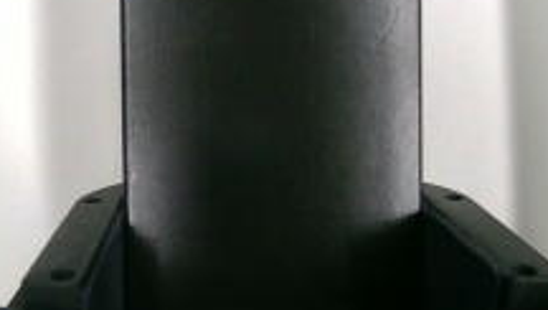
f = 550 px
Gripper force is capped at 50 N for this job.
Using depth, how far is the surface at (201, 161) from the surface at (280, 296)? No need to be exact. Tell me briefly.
Just about 2 cm.

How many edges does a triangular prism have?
nine edges

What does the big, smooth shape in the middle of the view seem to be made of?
dark plastic, or painted metal

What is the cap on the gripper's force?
The gripper's force is capped at 50 N.

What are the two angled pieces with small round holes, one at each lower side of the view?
They look like the fingers or jaws of the gripper.

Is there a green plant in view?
No, there is no plant in view.

